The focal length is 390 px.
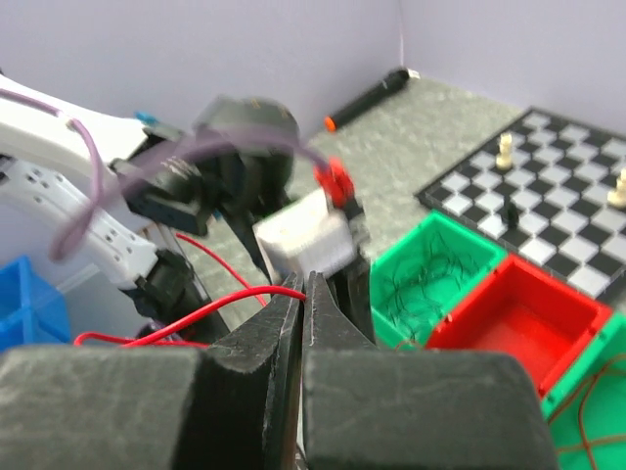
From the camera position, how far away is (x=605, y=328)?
388 millimetres

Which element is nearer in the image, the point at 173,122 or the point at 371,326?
the point at 371,326

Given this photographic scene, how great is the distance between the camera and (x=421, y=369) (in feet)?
0.106

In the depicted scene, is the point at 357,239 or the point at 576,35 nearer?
the point at 357,239

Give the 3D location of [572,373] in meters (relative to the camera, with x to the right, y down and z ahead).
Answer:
(0.245, 0.136, 0.370)

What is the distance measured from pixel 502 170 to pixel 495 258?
23.6cm

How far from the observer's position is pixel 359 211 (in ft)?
0.708

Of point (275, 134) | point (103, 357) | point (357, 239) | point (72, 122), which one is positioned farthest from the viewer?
point (72, 122)

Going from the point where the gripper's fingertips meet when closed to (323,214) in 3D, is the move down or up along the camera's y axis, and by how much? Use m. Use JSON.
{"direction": "up", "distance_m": 0.028}

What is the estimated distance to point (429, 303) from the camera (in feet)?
1.772

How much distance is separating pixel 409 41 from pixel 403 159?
14.52 inches

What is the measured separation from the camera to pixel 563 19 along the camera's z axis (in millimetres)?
619

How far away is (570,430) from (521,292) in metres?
0.157

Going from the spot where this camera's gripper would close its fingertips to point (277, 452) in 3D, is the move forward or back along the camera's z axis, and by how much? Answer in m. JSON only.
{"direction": "back", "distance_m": 0.076}

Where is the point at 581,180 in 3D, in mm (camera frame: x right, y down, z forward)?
(405, -81, 591)

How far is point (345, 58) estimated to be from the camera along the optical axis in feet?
2.931

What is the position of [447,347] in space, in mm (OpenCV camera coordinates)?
(154, 138, 464)

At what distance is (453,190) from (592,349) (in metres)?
0.331

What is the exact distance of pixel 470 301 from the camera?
0.445m

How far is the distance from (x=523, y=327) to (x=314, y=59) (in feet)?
2.227

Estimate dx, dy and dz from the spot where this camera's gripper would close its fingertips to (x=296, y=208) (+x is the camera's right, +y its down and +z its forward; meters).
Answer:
(-0.009, -0.033, 0.082)

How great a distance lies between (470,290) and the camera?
1.499ft

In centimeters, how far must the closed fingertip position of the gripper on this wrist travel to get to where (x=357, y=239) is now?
7.7

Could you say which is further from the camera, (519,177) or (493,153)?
(493,153)

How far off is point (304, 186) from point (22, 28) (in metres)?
0.507

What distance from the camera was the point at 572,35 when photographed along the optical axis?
620 millimetres

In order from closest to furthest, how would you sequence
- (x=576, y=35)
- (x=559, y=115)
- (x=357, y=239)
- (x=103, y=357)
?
1. (x=103, y=357)
2. (x=357, y=239)
3. (x=576, y=35)
4. (x=559, y=115)
